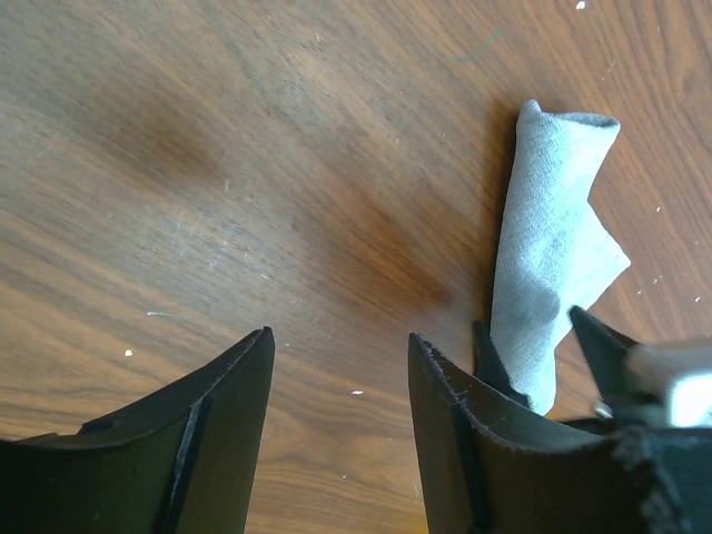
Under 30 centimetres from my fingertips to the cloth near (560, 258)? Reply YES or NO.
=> YES
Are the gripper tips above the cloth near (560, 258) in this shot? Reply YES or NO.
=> NO
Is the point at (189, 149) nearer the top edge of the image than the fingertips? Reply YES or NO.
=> YES
